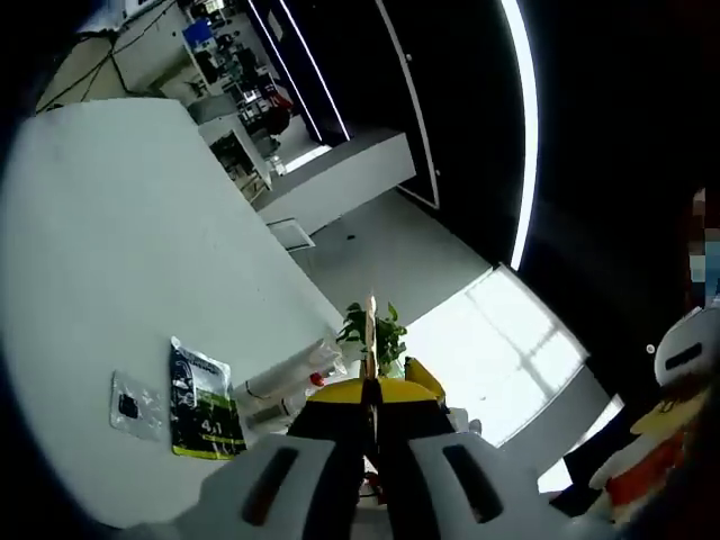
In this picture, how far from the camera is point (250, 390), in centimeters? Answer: 28.9 centimeters.
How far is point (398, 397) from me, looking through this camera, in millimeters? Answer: 89 millimeters.
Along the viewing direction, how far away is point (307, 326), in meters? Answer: 0.885 meters.
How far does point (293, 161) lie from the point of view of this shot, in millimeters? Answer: 5254 millimeters.
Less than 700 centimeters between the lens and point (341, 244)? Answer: Yep.
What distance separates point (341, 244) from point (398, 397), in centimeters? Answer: 371.1 centimeters.
